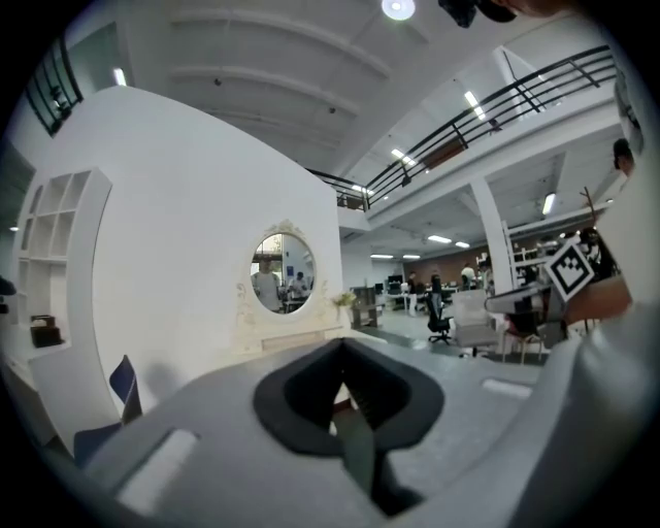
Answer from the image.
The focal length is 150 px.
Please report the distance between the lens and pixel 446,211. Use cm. 325.7 cm
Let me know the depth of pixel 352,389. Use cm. 8.8 cm
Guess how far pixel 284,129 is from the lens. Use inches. 134.9 in
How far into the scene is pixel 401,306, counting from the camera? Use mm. 5960 mm
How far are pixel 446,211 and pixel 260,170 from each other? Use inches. 156.8 in
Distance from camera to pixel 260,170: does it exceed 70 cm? yes
